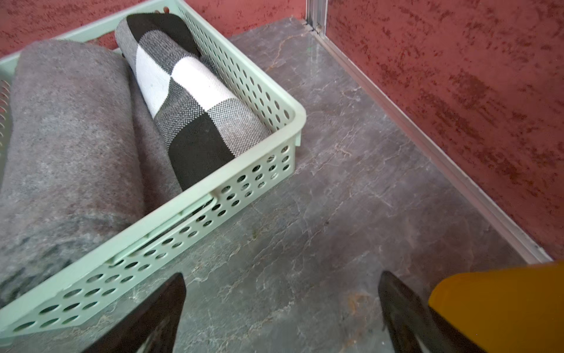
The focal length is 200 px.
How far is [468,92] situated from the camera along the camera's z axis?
223mm

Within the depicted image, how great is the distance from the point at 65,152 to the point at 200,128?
4.15 inches

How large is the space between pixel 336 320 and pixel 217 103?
8.28 inches

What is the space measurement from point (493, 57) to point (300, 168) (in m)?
0.212

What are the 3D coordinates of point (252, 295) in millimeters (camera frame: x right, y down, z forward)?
(-23, 98, 172)

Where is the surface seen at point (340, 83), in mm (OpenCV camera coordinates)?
(91, -123, 290)

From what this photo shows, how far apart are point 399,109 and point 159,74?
353mm

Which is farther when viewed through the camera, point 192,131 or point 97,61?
point 97,61

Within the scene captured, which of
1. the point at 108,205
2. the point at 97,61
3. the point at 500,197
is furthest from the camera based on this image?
the point at 97,61

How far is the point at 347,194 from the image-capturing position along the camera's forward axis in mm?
208

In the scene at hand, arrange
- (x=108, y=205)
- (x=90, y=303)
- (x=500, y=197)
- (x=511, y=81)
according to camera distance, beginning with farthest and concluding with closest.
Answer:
(x=500, y=197), (x=511, y=81), (x=90, y=303), (x=108, y=205)

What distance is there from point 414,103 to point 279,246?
0.278 meters

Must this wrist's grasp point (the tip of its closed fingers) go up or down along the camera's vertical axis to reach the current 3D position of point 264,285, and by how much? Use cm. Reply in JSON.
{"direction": "down", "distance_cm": 4.1}

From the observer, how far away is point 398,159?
221mm

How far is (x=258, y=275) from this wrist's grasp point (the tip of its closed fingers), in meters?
0.093

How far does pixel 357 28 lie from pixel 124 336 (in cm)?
44.3

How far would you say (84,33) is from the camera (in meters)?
0.279

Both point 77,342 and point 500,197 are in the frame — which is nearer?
point 77,342

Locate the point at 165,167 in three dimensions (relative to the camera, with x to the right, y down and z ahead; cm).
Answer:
(-13.0, -0.8, 22.7)

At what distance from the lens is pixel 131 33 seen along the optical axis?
26.4 cm

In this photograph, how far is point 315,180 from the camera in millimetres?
220

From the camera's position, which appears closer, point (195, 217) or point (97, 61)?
point (195, 217)

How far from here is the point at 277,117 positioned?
0.653 ft

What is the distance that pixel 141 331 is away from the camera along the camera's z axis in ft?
0.223

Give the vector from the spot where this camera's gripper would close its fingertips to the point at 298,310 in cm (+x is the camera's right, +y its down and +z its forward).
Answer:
(1.6, 5.4, 6.8)

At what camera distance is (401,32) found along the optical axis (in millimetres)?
272

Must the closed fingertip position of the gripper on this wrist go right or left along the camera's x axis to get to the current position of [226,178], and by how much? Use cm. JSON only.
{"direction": "left", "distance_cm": 3.7}
